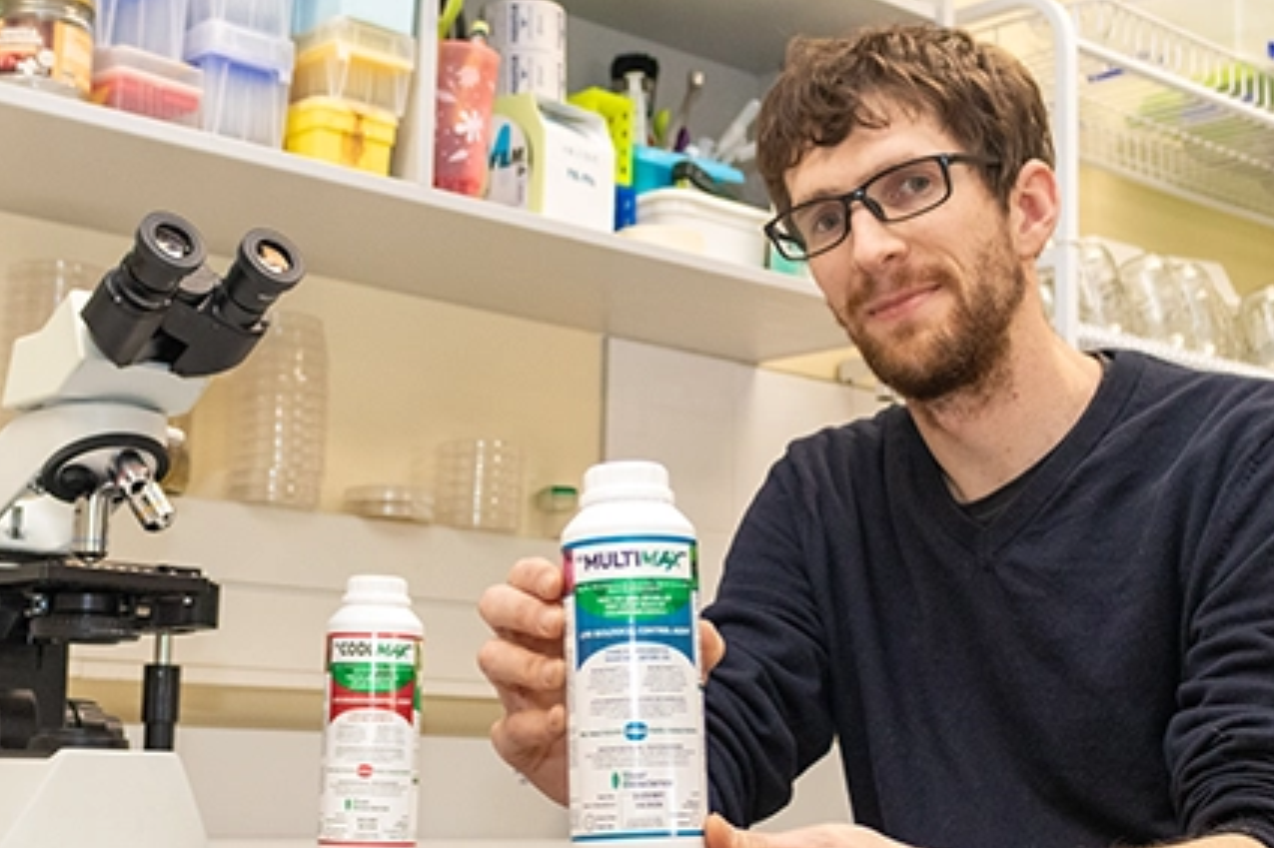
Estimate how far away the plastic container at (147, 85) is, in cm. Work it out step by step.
Edge pixels: (93, 70), (202, 97)
Actual size ≈ 9.5 cm
Size in pixels = √((202 − 93)² + (97 − 70)²) = 112 px
Focal length ≈ 1900 px
Depth = focal length × actual size ÷ size in pixels = 1900 × 9.5 ÷ 112 = 161.2 cm
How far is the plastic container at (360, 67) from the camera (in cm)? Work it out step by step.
Edge pixels: (295, 55), (413, 72)
Actual size ≈ 10.9 cm
Size in pixels = √((413 − 295)² + (72 − 55)²) = 119 px
Depth = focal length × actual size ÷ size in pixels = 1900 × 10.9 ÷ 119 = 174.0 cm
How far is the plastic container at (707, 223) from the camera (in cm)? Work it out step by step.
Edge pixels: (636, 204), (768, 243)
Actual size ≈ 14.5 cm
Size in pixels = √((768 − 636)² + (243 − 204)²) = 138 px
Depth = focal length × actual size ÷ size in pixels = 1900 × 14.5 ÷ 138 = 199.6 cm
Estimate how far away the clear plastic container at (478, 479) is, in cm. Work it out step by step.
Edge pixels: (478, 438), (479, 530)
Actual size ≈ 10.2 cm
Size in pixels = √((479 − 478)² + (530 − 438)²) = 92 px
Depth = focal length × actual size ÷ size in pixels = 1900 × 10.2 ÷ 92 = 210.7 cm
